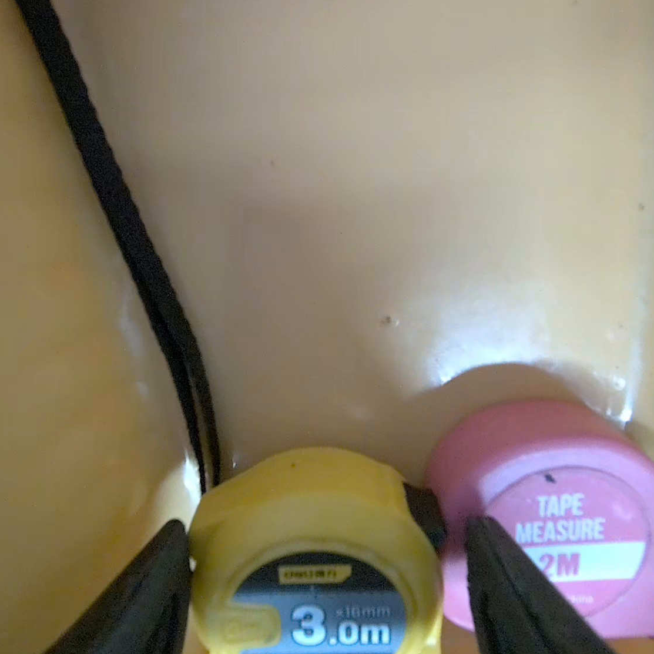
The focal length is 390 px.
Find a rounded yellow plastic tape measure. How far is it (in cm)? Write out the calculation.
Location: (316, 571)
Opposite edges: (195, 566), (438, 566)
Apparent size = 438 - 195 = 243 px
Actual size ≈ 5.4 cm
Distance = focal length · actual size / apparent size = 390 · 5.4 / 243 = 8.7 cm
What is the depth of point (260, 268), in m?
0.099
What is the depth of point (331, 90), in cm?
8.8
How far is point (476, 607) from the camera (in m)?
0.080
